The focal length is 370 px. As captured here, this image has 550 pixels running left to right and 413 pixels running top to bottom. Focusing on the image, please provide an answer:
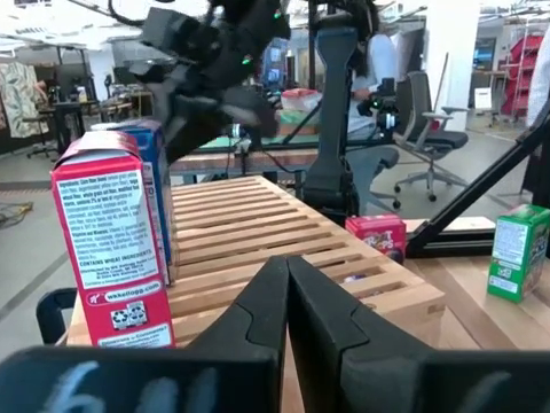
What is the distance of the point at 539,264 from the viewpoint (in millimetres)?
542

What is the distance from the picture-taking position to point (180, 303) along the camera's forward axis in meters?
0.26

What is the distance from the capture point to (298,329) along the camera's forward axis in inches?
3.41

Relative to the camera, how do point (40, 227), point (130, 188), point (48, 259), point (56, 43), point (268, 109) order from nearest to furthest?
point (130, 188), point (268, 109), point (48, 259), point (40, 227), point (56, 43)

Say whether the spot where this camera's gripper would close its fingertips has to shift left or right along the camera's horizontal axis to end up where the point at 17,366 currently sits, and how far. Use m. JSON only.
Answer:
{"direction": "left", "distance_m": 0.029}

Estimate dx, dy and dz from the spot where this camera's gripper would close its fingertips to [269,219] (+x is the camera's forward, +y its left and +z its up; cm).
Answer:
(30.4, 1.1, 0.5)

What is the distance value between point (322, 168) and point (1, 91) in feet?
18.19

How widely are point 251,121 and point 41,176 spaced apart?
5.41 meters

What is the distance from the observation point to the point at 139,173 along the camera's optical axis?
17.0 centimetres

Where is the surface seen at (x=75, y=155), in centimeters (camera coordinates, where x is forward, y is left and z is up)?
(16.4, 9.1, 2.3)

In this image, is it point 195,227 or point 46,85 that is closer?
point 195,227

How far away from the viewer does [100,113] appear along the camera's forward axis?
187.26 inches

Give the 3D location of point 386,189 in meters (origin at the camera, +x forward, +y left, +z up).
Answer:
(3.519, -1.035, 0.154)

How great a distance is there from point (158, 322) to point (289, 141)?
1606mm

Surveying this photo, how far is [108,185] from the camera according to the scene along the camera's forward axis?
0.17 meters

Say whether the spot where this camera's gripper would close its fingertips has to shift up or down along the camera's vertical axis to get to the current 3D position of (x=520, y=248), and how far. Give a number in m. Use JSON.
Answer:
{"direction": "down", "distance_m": 0.036}

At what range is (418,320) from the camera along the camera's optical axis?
262 mm

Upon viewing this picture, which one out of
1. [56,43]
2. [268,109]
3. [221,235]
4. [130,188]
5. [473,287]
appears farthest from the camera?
[56,43]

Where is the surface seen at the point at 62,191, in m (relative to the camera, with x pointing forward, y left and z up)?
(0.158, 0.093, 0.007)

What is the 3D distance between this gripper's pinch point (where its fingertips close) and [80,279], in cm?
11.7

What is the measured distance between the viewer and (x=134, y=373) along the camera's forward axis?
0.03 meters

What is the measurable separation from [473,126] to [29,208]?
578.8 centimetres

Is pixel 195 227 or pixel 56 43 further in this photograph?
pixel 56 43

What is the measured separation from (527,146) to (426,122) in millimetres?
3202

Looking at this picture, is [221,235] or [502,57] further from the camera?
[502,57]

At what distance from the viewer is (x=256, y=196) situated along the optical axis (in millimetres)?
496

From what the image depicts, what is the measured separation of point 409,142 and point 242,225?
349.0 centimetres
